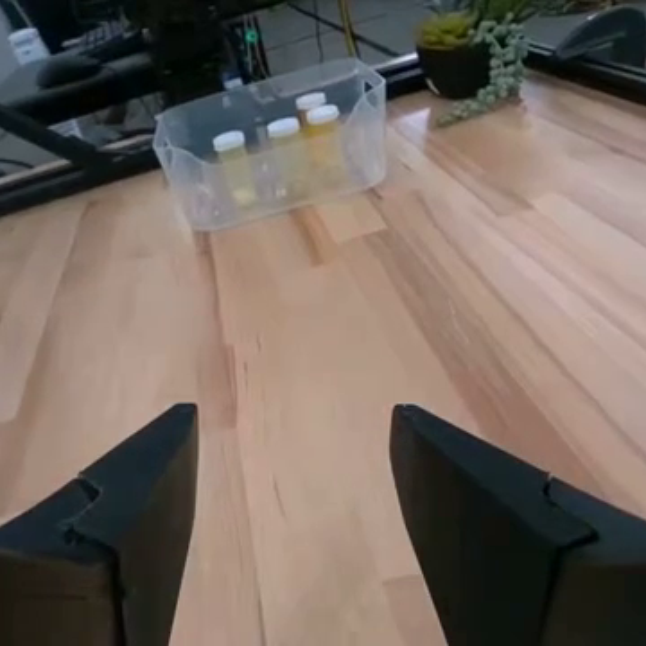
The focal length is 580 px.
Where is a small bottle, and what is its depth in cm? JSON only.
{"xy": [228, 144], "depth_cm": 49.0}
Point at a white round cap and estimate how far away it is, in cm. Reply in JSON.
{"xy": [284, 126], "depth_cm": 48.9}
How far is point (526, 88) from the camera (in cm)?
61.0
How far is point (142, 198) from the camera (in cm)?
64.0
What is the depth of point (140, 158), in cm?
70.7
